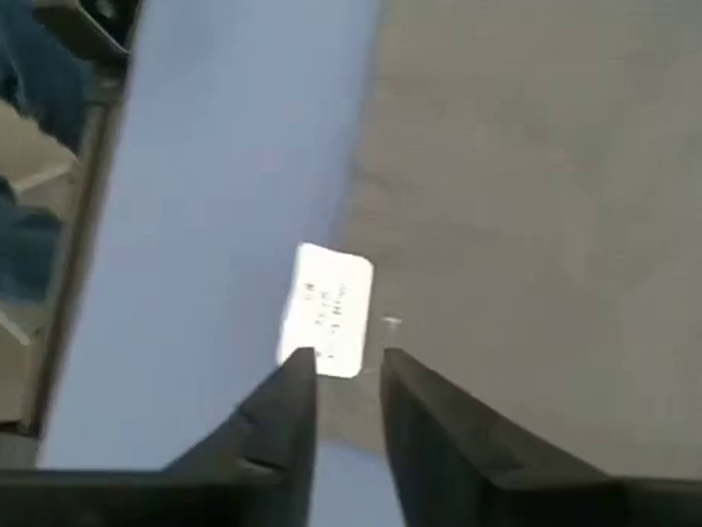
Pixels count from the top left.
<question>In this image, is the small white tag less than 18 centimeters from the tips of the fingers?</question>
<answer>Yes</answer>
